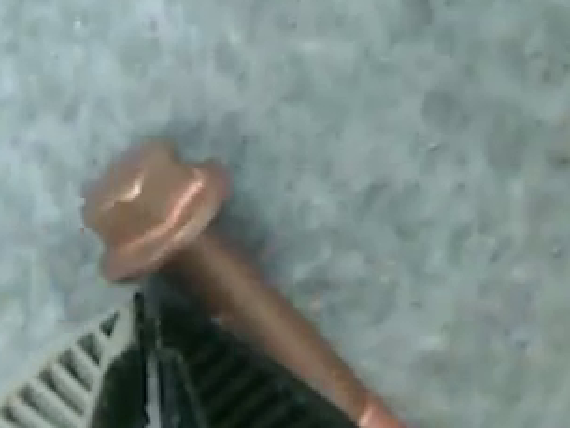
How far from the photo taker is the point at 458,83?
114 millimetres

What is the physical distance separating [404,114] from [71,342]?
0.175 ft

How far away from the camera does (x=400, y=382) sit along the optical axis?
12.5cm

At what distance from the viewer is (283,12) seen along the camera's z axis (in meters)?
0.108

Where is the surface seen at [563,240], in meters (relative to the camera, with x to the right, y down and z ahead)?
(0.039, 0.004, 0.122)

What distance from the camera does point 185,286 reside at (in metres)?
0.113

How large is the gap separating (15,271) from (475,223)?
0.064 meters

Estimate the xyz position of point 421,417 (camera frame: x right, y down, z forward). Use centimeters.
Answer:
(2.0, 3.1, 12.7)

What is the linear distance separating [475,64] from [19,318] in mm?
71

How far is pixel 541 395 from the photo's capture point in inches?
5.06

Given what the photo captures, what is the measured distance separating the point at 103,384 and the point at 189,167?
2.9cm

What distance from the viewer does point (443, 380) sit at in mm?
126

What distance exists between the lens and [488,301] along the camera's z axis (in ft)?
0.404

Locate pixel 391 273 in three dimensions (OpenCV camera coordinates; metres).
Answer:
(0.015, 0.008, 0.120)

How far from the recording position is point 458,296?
12.2cm

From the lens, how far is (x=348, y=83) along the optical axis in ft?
0.367

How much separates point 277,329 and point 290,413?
0.016m
